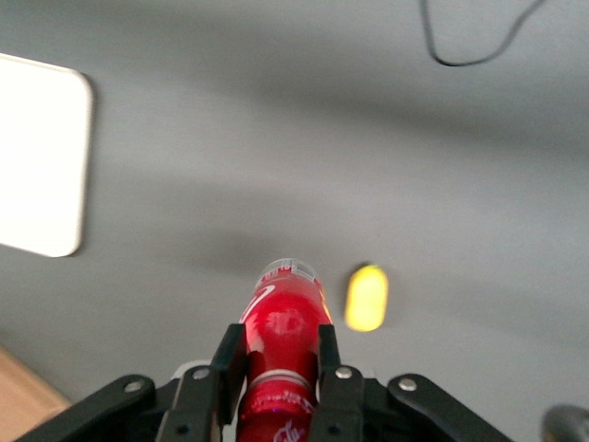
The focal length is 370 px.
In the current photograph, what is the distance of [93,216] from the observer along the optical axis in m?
0.53

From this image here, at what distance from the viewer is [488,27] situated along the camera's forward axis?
423mm

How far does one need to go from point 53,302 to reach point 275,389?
22.76 inches

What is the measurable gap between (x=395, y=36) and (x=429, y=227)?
24.0 centimetres

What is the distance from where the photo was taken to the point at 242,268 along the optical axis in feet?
1.70

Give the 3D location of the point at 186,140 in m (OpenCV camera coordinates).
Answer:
(-0.145, -0.108, 0.491)

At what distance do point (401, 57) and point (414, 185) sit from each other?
0.517 ft

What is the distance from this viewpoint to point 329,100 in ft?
1.51

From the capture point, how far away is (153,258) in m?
0.53

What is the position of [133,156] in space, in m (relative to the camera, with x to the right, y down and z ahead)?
(-0.222, -0.088, 0.504)

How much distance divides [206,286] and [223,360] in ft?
1.39

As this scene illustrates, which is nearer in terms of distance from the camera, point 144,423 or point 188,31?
point 144,423

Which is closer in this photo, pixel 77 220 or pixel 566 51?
pixel 566 51

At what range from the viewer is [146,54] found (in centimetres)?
47.5

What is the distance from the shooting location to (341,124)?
1.520ft

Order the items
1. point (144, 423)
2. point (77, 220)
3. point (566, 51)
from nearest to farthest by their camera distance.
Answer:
point (144, 423) → point (566, 51) → point (77, 220)

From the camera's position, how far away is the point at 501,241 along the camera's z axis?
1.533ft

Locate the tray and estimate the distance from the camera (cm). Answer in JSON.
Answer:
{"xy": [35, 156], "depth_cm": 51.9}
